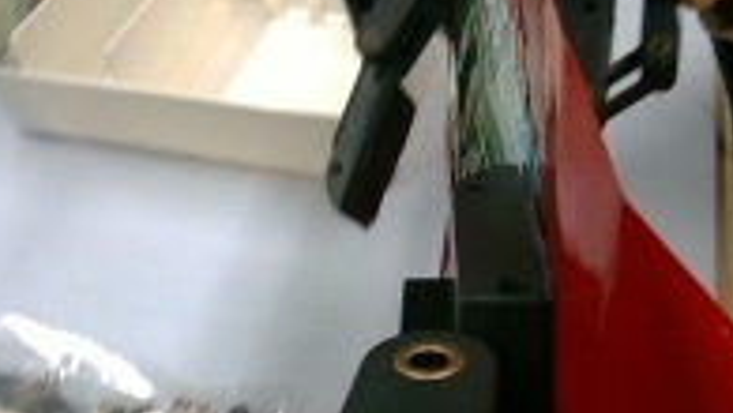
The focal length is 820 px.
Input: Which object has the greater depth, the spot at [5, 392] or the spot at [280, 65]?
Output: The spot at [280, 65]
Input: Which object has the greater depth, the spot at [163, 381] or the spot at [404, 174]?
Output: The spot at [404, 174]
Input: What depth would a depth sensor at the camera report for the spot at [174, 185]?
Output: ~0.424 meters
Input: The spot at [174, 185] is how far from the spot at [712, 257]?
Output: ~0.265 meters
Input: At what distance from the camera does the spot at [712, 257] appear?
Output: ~0.369 meters
